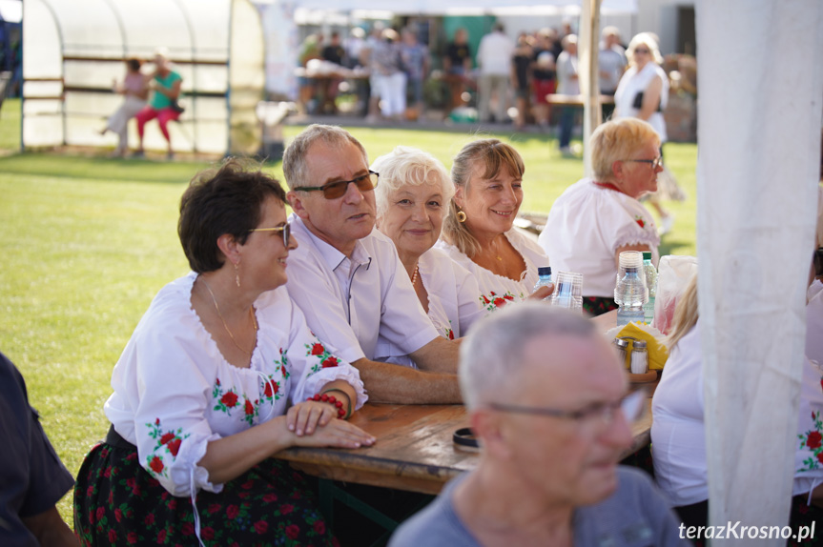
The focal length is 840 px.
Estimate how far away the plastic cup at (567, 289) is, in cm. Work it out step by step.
Edges: (569, 272), (569, 308)
Real size ≈ 16.0 cm
Apparent size = 308 - 272 = 36 px
Distance = focal length × real size / apparent size = 840 × 16.0 / 36 = 373.3 cm
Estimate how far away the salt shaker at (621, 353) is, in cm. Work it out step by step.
Edges: (627, 340), (625, 368)
Real size ≈ 10.3 cm
Apparent size = √((627 - 625)² + (368 - 340)²) = 28 px
Distance = focal length × real size / apparent size = 840 × 10.3 / 28 = 309.0 cm
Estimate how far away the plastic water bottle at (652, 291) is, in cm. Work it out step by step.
Edges: (648, 251), (651, 323)
Real size ≈ 35.9 cm
Apparent size = √((651 - 648)² + (323 - 251)²) = 72 px
Distance = focal length × real size / apparent size = 840 × 35.9 / 72 = 418.8 cm
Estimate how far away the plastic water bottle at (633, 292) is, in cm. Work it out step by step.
Edges: (625, 251), (625, 324)
Real size ≈ 35.1 cm
Apparent size = 324 - 251 = 73 px
Distance = focal length × real size / apparent size = 840 × 35.1 / 73 = 403.9 cm
